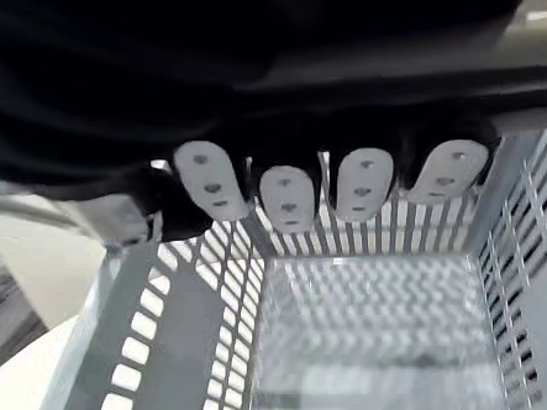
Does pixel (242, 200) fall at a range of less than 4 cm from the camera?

no

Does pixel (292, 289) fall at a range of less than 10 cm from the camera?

no

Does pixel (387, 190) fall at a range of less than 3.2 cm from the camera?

no

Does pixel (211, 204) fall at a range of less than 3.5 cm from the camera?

no

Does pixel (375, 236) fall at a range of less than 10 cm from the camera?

no

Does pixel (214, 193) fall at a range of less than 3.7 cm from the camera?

no

